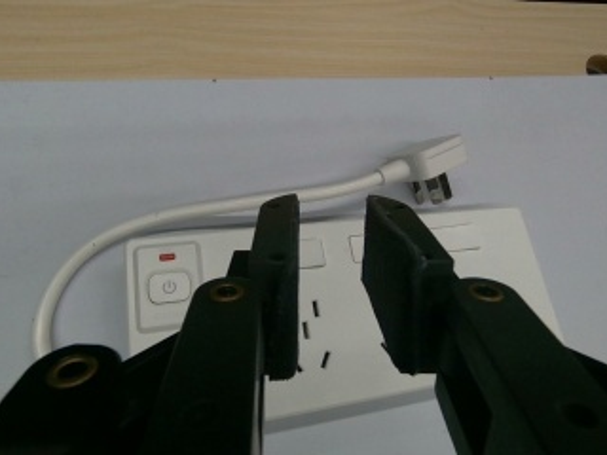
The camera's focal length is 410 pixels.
<question>Measure the width of the power button from the image. [centimetres] Number only.</question>
<answer>2</answer>
<question>Say the depth of the power button. [centimetres] Number only.</question>
<answer>18</answer>
<question>Could you tell me how far apart the power button at (171, 283) and the power strip at (346, 383) really are (centimetres)? Number only.</question>
<answer>9</answer>
